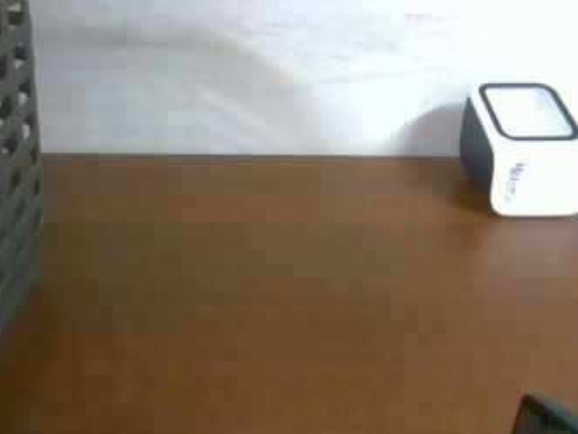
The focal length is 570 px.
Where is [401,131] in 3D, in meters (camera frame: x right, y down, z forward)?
(0.122, -0.094, 0.637)

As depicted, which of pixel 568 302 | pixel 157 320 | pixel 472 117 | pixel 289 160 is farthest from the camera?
pixel 289 160

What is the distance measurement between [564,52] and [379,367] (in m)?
0.420

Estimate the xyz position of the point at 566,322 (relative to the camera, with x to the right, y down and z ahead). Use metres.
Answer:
(0.188, 0.072, 0.399)

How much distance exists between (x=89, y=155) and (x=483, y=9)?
44.1 centimetres

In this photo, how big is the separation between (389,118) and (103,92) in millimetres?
316

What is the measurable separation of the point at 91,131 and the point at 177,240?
9.44 inches

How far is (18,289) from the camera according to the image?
36.5 cm

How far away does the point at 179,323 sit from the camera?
1.239ft

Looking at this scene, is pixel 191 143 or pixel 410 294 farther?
pixel 191 143

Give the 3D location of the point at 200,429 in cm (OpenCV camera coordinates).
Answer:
(-4.9, 11.6, 30.2)

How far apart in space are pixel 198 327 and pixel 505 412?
19.3 centimetres

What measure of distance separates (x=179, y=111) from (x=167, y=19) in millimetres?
99

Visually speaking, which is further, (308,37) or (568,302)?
(308,37)

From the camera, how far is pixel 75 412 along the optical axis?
307 mm

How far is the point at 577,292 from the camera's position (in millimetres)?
428

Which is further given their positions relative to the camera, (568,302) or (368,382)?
(568,302)

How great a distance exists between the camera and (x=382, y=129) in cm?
63.5

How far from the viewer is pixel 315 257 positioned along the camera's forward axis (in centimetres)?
45.7

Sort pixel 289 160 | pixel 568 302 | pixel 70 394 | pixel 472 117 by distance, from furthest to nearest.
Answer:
pixel 289 160
pixel 472 117
pixel 568 302
pixel 70 394

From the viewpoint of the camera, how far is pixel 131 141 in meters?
0.640

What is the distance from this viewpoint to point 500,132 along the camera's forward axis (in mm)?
517

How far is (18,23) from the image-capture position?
313 millimetres
